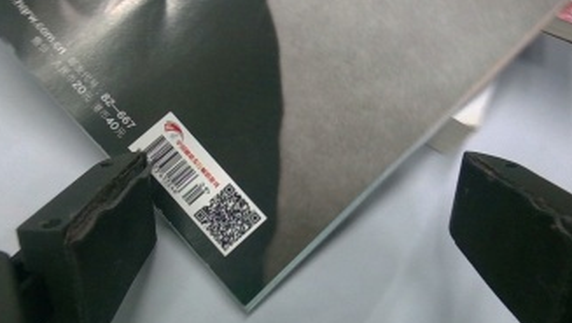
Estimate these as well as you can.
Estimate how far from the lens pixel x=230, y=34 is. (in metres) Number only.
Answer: 0.101
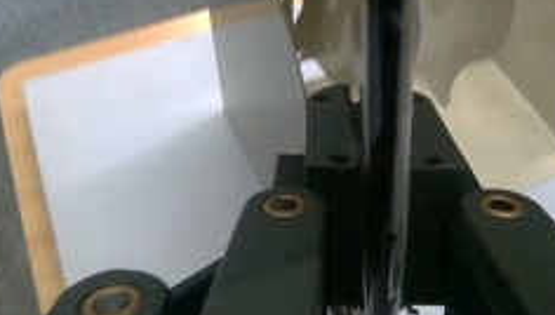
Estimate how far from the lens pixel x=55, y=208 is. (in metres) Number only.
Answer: 0.333
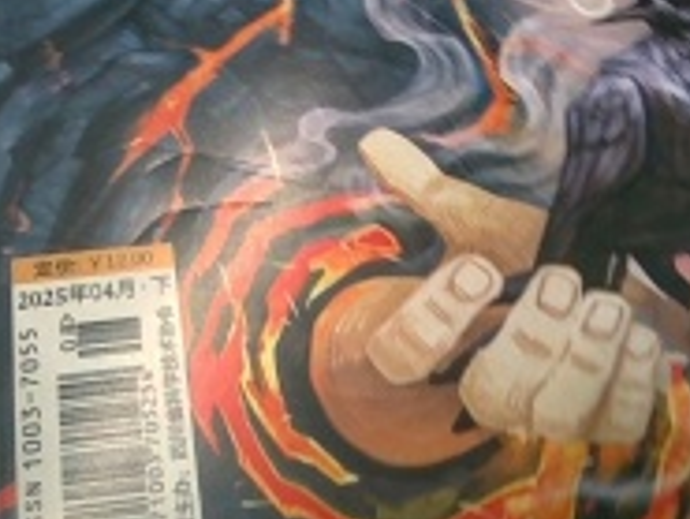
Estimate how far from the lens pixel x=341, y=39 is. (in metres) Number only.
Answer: 0.101
